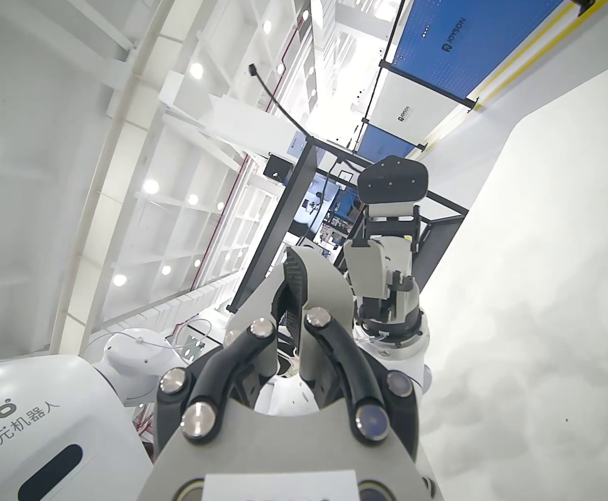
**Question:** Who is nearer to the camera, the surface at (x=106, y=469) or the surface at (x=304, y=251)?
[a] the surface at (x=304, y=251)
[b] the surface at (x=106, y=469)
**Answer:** [a]

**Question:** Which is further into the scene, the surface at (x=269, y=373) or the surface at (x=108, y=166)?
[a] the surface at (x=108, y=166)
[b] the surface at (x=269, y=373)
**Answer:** [a]

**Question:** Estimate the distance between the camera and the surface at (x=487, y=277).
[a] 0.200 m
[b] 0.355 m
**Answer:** [b]

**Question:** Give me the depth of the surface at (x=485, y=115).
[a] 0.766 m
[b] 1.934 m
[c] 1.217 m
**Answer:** [b]

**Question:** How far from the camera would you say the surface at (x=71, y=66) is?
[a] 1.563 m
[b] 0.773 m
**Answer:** [a]

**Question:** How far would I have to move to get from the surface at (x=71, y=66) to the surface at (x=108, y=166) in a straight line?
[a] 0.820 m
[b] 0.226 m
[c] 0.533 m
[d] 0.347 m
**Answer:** [a]

